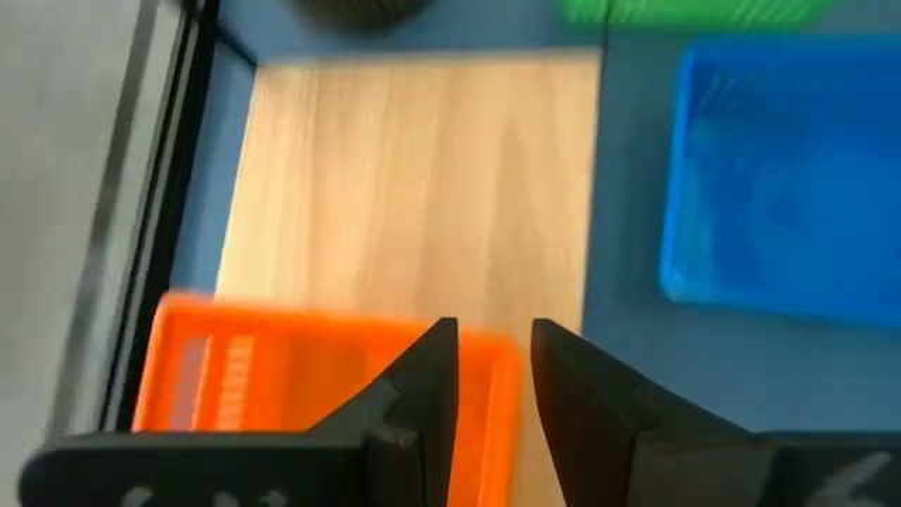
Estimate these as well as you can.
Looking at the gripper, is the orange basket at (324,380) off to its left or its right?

Left

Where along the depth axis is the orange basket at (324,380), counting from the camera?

~9.3 inches

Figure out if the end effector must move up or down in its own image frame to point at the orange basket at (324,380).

Down

